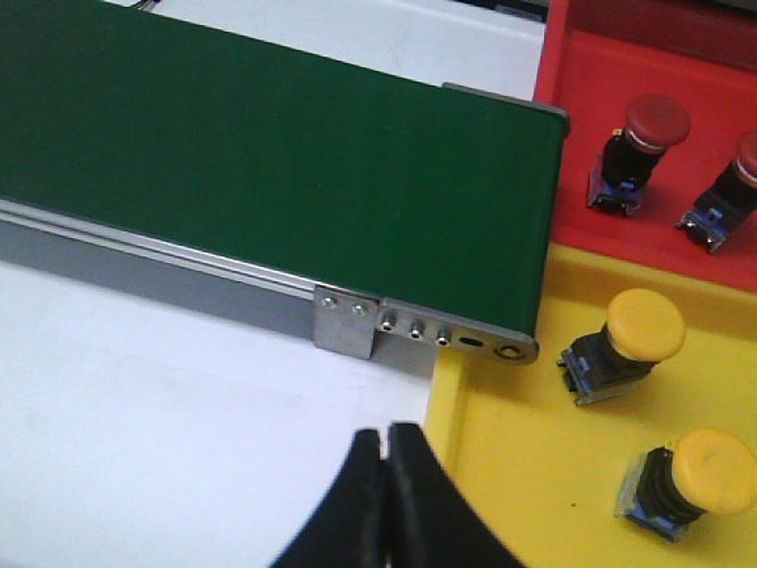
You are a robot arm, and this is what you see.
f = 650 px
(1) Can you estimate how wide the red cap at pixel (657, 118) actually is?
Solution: About 3.5 centimetres
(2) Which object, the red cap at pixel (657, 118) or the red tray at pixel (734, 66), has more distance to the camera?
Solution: The red tray
